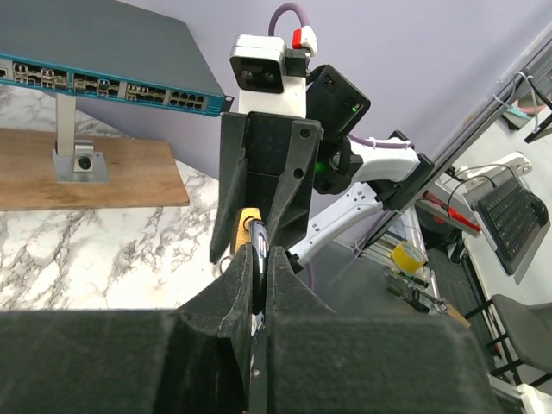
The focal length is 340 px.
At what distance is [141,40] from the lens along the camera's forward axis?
1.936 feet

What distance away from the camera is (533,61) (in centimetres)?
62.2

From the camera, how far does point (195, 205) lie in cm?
82.5

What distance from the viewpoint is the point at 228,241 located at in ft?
0.848

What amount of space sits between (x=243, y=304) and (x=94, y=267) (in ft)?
2.037

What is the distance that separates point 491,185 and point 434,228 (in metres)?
0.978

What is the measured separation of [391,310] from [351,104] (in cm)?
70.1

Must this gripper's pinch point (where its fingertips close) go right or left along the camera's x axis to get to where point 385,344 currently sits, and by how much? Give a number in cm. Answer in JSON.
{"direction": "right", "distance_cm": 1.7}

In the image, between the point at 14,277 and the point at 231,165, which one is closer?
the point at 231,165

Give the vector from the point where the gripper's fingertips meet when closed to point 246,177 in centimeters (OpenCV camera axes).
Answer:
(-2.2, -4.8, 14.5)

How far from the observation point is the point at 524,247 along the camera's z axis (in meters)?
0.685

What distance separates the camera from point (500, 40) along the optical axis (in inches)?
25.22

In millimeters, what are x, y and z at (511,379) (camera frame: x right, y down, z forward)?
(1427, 1029, 2048)

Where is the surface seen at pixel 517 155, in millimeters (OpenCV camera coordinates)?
(894, -207, 1247)

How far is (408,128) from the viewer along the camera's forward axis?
776mm

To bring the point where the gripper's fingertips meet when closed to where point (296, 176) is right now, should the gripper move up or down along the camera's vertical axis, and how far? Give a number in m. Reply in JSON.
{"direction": "up", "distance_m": 0.046}

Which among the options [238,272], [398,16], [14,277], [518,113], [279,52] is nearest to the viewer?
[238,272]

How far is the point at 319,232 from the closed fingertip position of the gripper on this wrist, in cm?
49.5

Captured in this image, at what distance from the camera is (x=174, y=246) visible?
28.30 inches

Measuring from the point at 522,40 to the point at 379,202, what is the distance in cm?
41.7

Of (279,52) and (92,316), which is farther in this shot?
(279,52)

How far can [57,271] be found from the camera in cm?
57.4

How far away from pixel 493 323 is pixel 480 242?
2.511 ft

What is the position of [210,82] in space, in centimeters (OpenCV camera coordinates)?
(-12.0, -22.8, 59.7)

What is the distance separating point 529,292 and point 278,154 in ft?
8.838

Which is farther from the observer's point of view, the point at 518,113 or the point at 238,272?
the point at 518,113

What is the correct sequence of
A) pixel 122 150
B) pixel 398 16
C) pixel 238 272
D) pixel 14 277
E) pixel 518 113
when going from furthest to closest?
pixel 518 113 → pixel 122 150 → pixel 398 16 → pixel 14 277 → pixel 238 272
